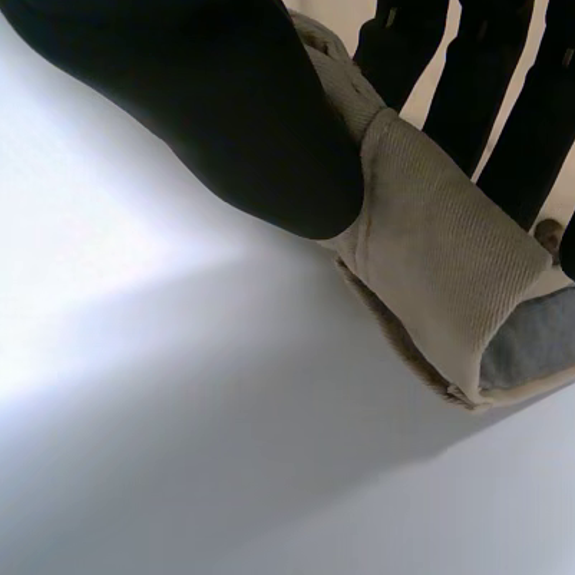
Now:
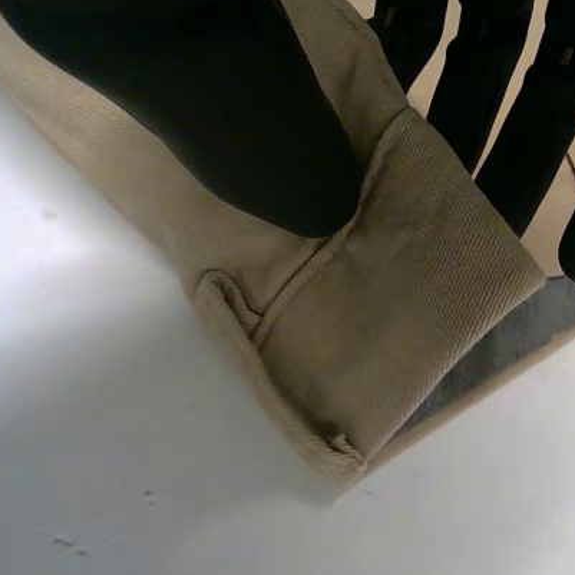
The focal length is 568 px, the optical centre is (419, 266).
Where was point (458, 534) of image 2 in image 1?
out of view
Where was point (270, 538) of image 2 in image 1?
out of view
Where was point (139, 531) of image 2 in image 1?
out of view
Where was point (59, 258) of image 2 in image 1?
out of view
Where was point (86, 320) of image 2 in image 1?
[11, 478]
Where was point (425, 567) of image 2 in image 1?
out of view
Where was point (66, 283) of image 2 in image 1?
out of view
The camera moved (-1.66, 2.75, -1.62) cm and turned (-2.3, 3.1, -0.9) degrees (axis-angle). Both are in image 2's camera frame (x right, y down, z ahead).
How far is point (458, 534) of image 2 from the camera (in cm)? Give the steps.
Match in image 1: out of view, so can't triangulate
Depth ≈ 15.3 cm
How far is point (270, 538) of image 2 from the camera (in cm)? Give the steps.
Match in image 1: out of view, so can't triangulate
Depth ≈ 13.1 cm
